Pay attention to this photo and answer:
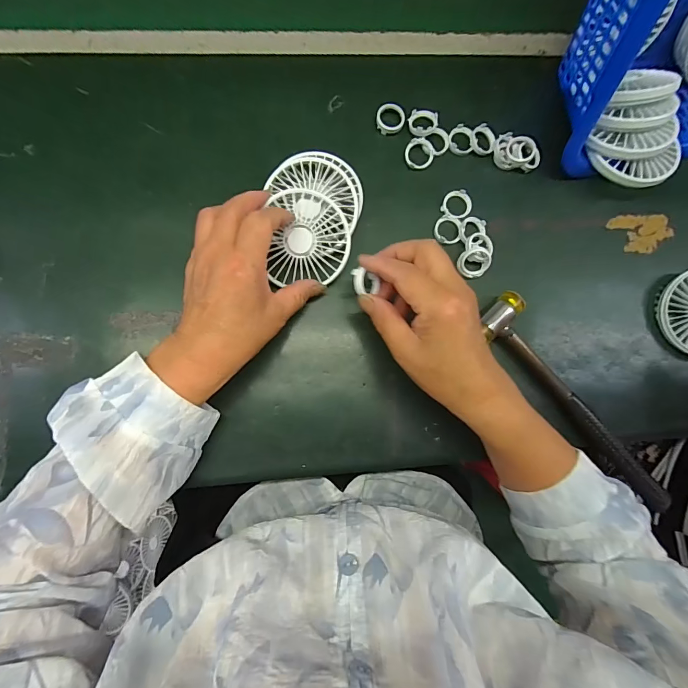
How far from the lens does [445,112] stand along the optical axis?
0.37 m

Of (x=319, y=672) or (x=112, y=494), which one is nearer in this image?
(x=319, y=672)

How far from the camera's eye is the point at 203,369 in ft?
0.91

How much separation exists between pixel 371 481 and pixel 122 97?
0.46m

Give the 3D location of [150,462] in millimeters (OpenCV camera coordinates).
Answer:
(-140, 85, 270)

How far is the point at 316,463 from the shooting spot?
0.34m

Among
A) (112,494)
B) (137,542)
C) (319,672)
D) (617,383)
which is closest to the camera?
(319,672)

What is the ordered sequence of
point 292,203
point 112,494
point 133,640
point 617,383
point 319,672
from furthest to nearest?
point 617,383
point 292,203
point 112,494
point 133,640
point 319,672

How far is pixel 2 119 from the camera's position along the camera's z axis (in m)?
0.35

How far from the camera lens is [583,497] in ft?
0.93

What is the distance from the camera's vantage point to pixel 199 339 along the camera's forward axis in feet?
0.90

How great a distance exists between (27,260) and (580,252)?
51.6 centimetres

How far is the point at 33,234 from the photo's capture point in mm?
336

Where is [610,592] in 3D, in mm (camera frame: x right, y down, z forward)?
(181, 169, 255)

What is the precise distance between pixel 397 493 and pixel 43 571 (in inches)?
11.92

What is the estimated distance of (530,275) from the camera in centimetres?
37.0

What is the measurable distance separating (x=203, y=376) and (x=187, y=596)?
14.7 cm

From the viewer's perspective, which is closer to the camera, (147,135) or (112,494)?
(112,494)

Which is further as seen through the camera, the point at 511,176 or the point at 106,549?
the point at 511,176

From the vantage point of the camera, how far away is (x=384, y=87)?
379mm

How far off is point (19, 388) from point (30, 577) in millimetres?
167

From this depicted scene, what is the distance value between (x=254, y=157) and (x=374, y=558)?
0.36 m

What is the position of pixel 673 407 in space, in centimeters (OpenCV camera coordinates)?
(32.8, 6.4, 37.3)
